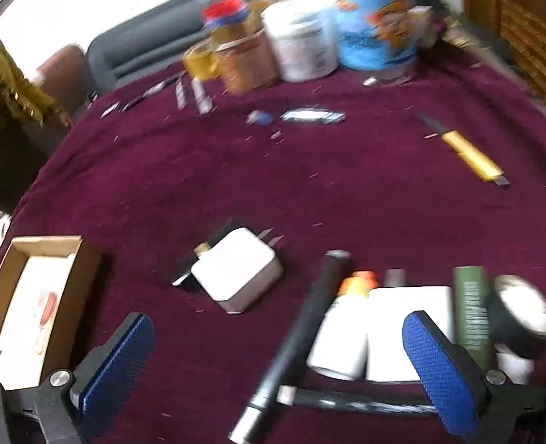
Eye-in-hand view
> the depth at the spot at pixel (311, 325)? Report lengths in centimetres. Reply in plain English.
The range from the camera to the spot at pixel (311, 325) is 17.5 cm.
> The spot at pixel (446, 190) vs the spot at pixel (320, 109), which is nearer the lens? Reply in plain English.
In this photo, of the spot at pixel (446, 190) and the spot at pixel (320, 109), the one closer to the camera is the spot at pixel (446, 190).
> Can you tell how far the spot at pixel (459, 365) is from the camera? Report lengths in centimetres. Reply in plain English.
The spot at pixel (459, 365) has a depth from the camera of 6.6 cm.
> Taking depth into account, what's the distance between the spot at pixel (165, 282) and the spot at pixel (137, 138)? Report lengths in centimetres. Reply in plain English.
The direct distance between the spot at pixel (165, 282) and the spot at pixel (137, 138) works out to 27.3 cm.
> What's the range from the camera to the spot at pixel (137, 138)? Report lengths in centimetres. Reply in plain English.
Judging by eye, the spot at pixel (137, 138) is 41.1 cm from the camera.
> From the camera, how far is the spot at pixel (182, 180)? Report lengths in centimetres. Reply in plain English.
The distance from the camera to the spot at pixel (182, 180) comes out to 31.5 cm.
> How far from the camera would you say the spot at pixel (165, 282) is? Report lengths in centimetres. Reply in plain English.
The distance from the camera to the spot at pixel (165, 282) is 24.1 cm.
> If you measured straight from the spot at pixel (311, 325) to the spot at pixel (446, 190) with a ruler, what would you get? Report lengths in centimetres. Reply in plain English.
The Euclidean distance from the spot at pixel (311, 325) to the spot at pixel (446, 190) measures 15.6 cm.
